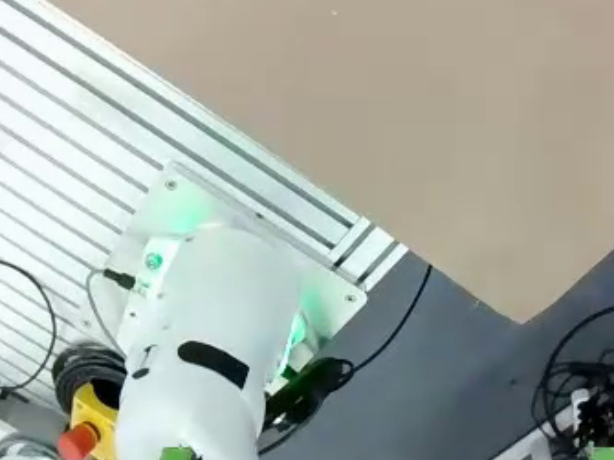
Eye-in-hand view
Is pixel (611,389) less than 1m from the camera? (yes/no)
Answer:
No
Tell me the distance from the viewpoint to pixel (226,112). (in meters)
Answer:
I'd say 0.45m.
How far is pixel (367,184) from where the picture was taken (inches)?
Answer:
Close to 18in.
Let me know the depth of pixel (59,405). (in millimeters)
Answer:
About 797mm.
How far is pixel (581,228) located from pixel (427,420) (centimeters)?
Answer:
Around 145cm, point to point.
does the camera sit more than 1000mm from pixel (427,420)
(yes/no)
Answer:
Yes
